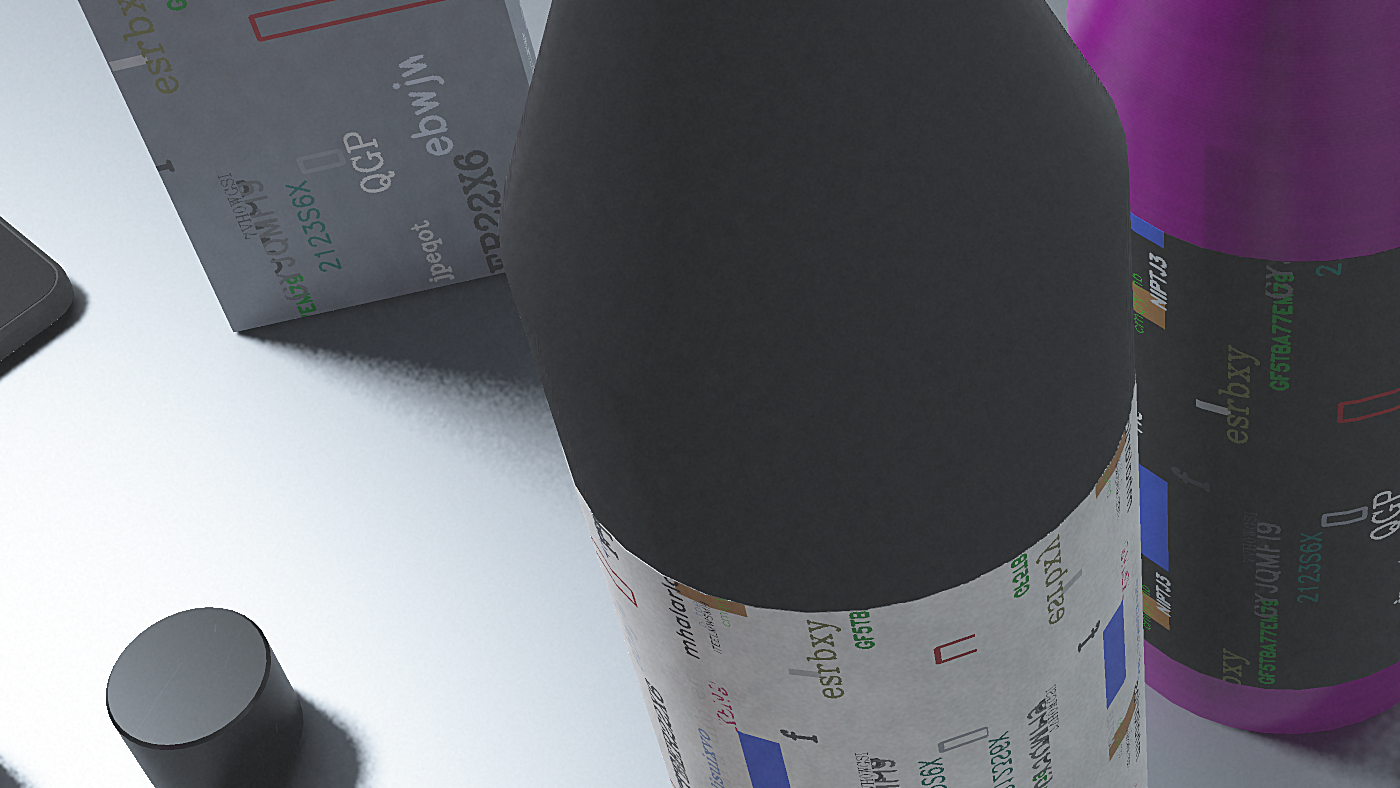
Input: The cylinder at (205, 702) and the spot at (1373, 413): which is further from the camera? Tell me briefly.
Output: The cylinder at (205, 702) is further away.
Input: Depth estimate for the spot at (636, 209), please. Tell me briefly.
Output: 243 mm from the camera.
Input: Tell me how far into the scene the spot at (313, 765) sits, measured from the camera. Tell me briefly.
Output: Approximately 454 mm.
